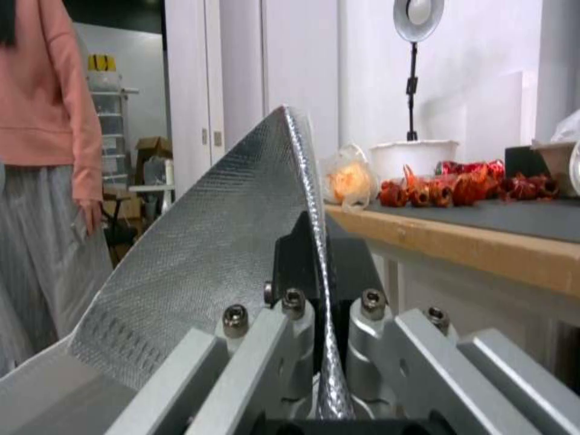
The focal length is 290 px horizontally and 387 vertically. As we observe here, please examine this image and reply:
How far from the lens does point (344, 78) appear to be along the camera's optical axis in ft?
4.974

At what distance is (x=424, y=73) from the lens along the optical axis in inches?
42.13

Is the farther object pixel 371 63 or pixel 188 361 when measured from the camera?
pixel 371 63

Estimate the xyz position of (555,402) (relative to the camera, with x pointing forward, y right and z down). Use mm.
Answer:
(62, 56, 28)

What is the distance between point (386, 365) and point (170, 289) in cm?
13.2

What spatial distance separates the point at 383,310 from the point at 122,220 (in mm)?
3173

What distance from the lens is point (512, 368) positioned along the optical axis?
0.069 m

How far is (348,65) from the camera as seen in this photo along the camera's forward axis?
1.470 meters

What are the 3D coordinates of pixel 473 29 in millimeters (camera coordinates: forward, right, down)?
(893, 560, -442)

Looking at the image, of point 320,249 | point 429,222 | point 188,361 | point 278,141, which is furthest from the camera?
point 429,222

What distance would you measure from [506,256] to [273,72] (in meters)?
1.234

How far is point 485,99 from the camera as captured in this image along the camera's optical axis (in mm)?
832

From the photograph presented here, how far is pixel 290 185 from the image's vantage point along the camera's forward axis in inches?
6.40

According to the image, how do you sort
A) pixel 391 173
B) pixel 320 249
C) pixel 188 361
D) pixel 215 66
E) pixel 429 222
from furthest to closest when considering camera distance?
1. pixel 215 66
2. pixel 391 173
3. pixel 429 222
4. pixel 320 249
5. pixel 188 361

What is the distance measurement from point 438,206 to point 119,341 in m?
0.410

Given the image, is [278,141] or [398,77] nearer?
[278,141]

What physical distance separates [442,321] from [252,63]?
4.321 feet

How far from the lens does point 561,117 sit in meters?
0.796

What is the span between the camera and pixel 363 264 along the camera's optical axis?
0.375ft

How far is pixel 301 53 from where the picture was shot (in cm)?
137.6

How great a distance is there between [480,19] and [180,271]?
1056mm

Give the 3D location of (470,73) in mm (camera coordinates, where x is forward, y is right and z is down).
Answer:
(911, 561, -347)

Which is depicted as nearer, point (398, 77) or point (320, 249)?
point (320, 249)
